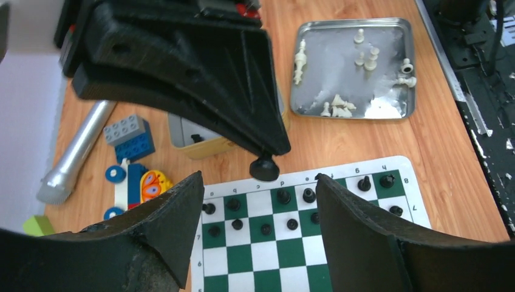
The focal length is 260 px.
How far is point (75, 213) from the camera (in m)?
0.453
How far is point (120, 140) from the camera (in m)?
0.446
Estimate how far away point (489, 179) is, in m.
0.346
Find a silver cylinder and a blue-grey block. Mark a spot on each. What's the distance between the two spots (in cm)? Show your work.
Silver cylinder: at (59, 179), depth: about 43.5 cm
Blue-grey block: at (127, 128), depth: about 44.0 cm
Offset in the image plane: about 14.2 cm
Depth offset = 44.0 - 43.5 = 0.5 cm
Total distance = sqrt(offset in the image plane^2 + depth offset^2) = sqrt(14.2^2 + 0.5^2) = 14.2 cm
